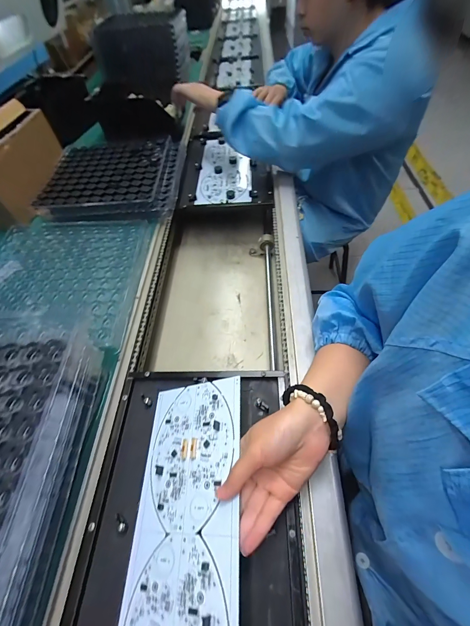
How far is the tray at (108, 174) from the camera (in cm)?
65.2
